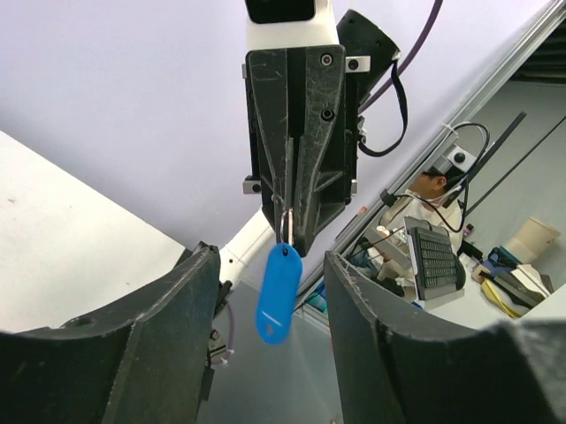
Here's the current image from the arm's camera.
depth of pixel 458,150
29.5in

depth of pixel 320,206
8.8in

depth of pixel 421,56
28.2in

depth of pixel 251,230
23.5in

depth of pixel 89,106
31.1in

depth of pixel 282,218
6.7in

